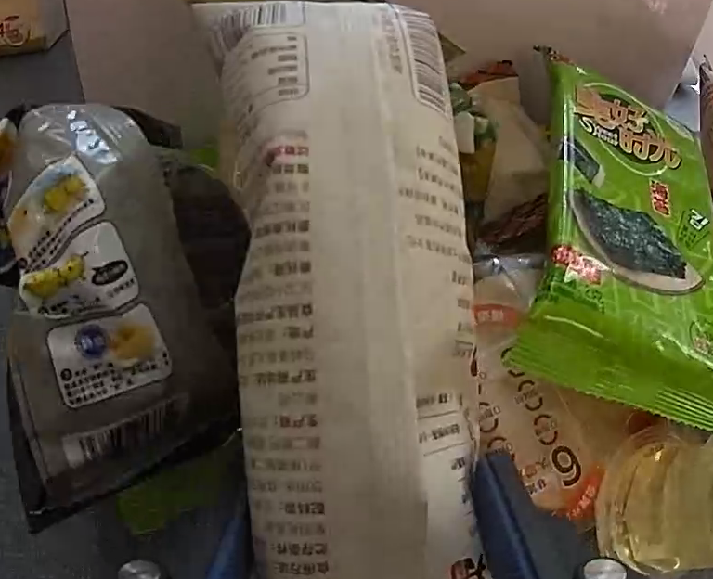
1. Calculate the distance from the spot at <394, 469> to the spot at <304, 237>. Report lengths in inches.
Around 1.7 inches.
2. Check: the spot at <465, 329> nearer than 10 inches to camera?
Yep.
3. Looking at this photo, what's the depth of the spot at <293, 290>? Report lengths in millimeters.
Around 99 millimeters.
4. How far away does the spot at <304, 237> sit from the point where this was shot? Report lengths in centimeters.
Around 10.1 centimeters.
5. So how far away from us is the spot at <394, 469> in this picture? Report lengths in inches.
Around 3.7 inches.
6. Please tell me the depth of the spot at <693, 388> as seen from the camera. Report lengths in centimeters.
Around 13.7 centimeters.
